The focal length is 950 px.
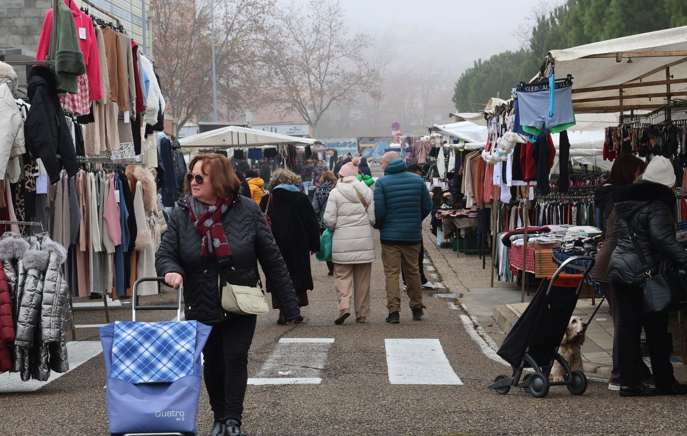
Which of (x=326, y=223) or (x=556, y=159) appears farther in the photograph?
(x=556, y=159)

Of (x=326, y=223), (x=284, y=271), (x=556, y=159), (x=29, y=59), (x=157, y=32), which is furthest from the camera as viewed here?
(x=157, y=32)

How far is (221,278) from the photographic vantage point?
573cm

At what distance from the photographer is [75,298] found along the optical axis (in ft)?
45.3

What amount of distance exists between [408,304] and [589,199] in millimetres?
3222

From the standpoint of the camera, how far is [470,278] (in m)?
16.2

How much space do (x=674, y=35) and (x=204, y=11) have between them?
51651 mm

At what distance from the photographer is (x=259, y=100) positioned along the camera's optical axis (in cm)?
7560

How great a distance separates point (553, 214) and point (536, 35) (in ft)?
148

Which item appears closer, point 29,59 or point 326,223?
point 326,223

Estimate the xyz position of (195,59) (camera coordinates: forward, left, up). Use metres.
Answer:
(57.04, 8.90, 9.51)

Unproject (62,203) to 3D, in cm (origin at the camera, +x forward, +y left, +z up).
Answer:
(1062, 315, 16)

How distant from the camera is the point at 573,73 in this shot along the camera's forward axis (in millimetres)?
9452

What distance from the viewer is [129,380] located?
16.5 ft

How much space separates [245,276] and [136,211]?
6010 millimetres

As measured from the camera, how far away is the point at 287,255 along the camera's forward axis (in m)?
12.2

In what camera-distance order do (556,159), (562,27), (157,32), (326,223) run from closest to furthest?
(326,223)
(556,159)
(562,27)
(157,32)

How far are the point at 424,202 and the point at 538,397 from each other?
5053 millimetres

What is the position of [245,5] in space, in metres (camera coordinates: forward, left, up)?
(57.14, 5.87, 12.78)

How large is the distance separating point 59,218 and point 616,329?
622cm

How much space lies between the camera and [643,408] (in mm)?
6826

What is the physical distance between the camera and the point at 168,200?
51.1 ft

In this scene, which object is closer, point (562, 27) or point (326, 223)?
point (326, 223)
